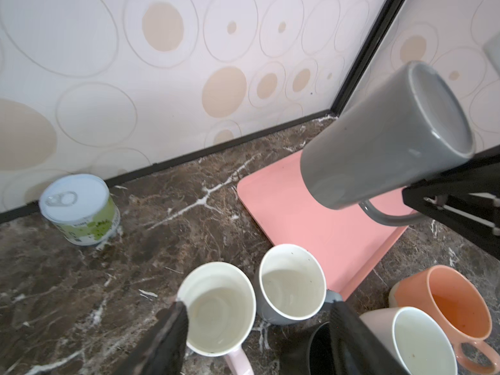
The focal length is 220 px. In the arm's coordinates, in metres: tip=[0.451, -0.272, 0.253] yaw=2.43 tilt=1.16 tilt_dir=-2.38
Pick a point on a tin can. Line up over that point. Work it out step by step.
Tin can: at (76, 204)
Where the gripper would land: (225, 350)
Error right in the image ~ -0.207 m
Error up in the image ~ 0.151 m
Image right, in the arm's axes = (cos(yaw), sin(yaw)) = (cos(2.43), sin(2.43)) = (-0.757, 0.653)
Image up, in the arm's axes = (-sin(yaw), cos(yaw)) = (-0.653, -0.757)
Move = error right * image right + error up * image up = -0.207 * (-0.757, 0.653) + 0.151 * (-0.653, -0.757) = (0.058, -0.249) m
New position = tip + move = (0.451, -0.272) + (0.058, -0.249) = (0.509, -0.521) m
Length of the move = sqrt(0.058**2 + (-0.249)**2) = 0.256 m
Lined up before moving (within 0.02 m)? 0.256 >= 0.02, so no
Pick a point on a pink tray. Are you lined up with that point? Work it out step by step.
Pink tray: at (348, 242)
Where the gripper would land: (225, 350)
Error right in the image ~ 0.231 m
Error up in the image ~ 0.169 m
Image right, in the arm's axes = (cos(yaw), sin(yaw)) = (cos(2.43), sin(2.43)) = (-0.757, 0.653)
Image up, in the arm's axes = (-sin(yaw), cos(yaw)) = (-0.653, -0.757)
Move = error right * image right + error up * image up = 0.231 * (-0.757, 0.653) + 0.169 * (-0.653, -0.757) = (-0.285, 0.023) m
New position = tip + move = (0.451, -0.272) + (-0.285, 0.023) = (0.166, -0.249) m
Length of the move = sqrt((-0.285)**2 + 0.023**2) = 0.286 m
Lined up (within 0.02 m)? 0.286 >= 0.02, so no
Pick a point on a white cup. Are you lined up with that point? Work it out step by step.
White cup: at (406, 330)
Where the gripper would land: (225, 350)
Error right in the image ~ 0.263 m
Error up in the image ~ 0.029 m
Image right, in the arm's axes = (cos(yaw), sin(yaw)) = (cos(2.43), sin(2.43)) = (-0.757, 0.653)
Image up, in the arm's axes = (-sin(yaw), cos(yaw)) = (-0.653, -0.757)
Move = error right * image right + error up * image up = 0.263 * (-0.757, 0.653) + 0.029 * (-0.653, -0.757) = (-0.218, 0.150) m
New position = tip + move = (0.451, -0.272) + (-0.218, 0.150) = (0.233, -0.122) m
Length of the move = sqrt((-0.218)**2 + 0.150**2) = 0.265 m
Lined up (within 0.02 m)? 0.265 >= 0.02, so no
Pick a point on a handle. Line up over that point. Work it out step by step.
Handle: at (486, 370)
Where the gripper would land: (225, 350)
Error right in the image ~ 0.334 m
Error up in the image ~ -0.015 m
Image right, in the arm's axes = (cos(yaw), sin(yaw)) = (cos(2.43), sin(2.43)) = (-0.757, 0.653)
Image up, in the arm's axes = (-sin(yaw), cos(yaw)) = (-0.653, -0.757)
Move = error right * image right + error up * image up = 0.334 * (-0.757, 0.653) + (-0.015) * (-0.653, -0.757) = (-0.243, 0.229) m
New position = tip + move = (0.451, -0.272) + (-0.243, 0.229) = (0.208, -0.043) m
Length of the move = sqrt((-0.243)**2 + 0.229**2) = 0.334 m
Lined up before moving (within 0.02 m)? 0.334 >= 0.02, so no
